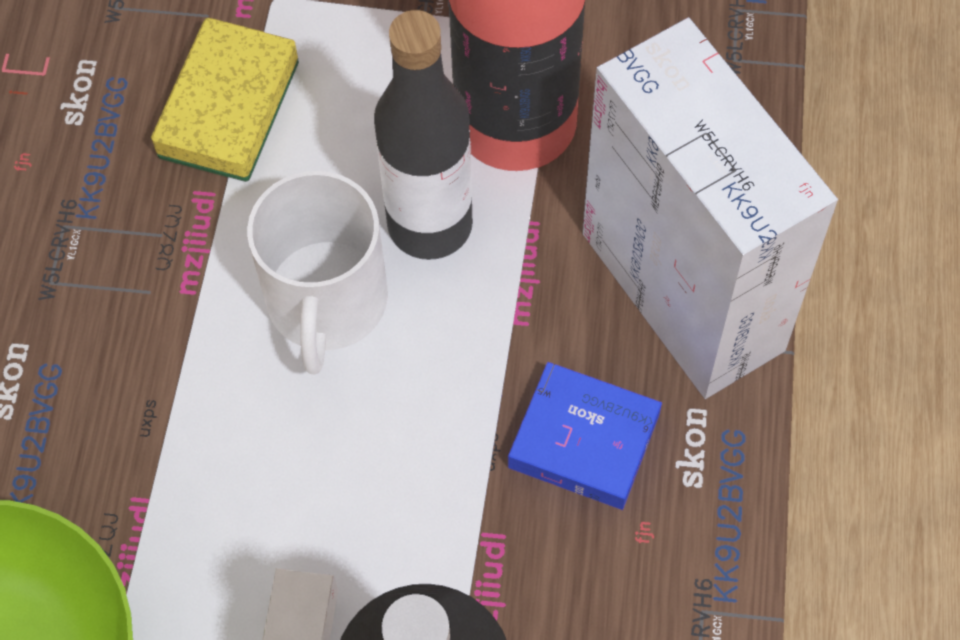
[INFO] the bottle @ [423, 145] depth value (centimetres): 109.5
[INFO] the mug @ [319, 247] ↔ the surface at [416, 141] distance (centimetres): 16.4
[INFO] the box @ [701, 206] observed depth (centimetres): 101.1
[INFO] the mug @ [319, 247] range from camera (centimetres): 122.7
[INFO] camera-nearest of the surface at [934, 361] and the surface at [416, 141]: surface at [416, 141]
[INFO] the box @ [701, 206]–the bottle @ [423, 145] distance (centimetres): 18.6
